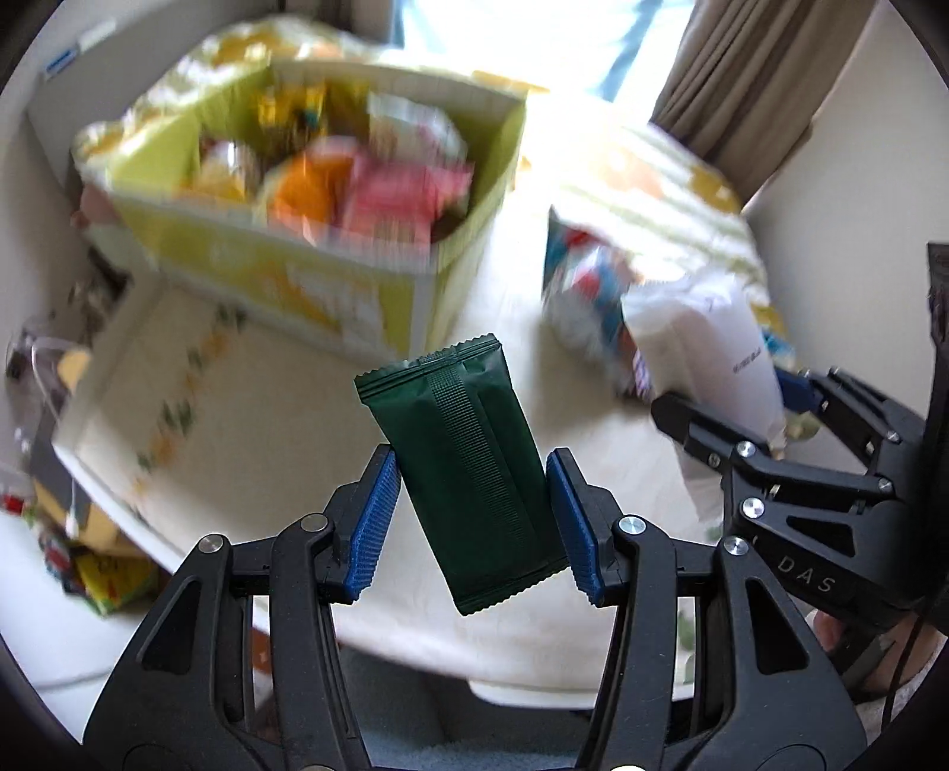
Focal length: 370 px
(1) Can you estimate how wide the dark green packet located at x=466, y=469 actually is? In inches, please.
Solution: Something like 1.7 in.
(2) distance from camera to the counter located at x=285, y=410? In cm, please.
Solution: About 23.9 cm.
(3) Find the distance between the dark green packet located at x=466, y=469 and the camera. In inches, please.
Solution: Maybe 4.3 in.
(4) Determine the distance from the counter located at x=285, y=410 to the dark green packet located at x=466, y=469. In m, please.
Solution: About 0.187 m, straight-line.
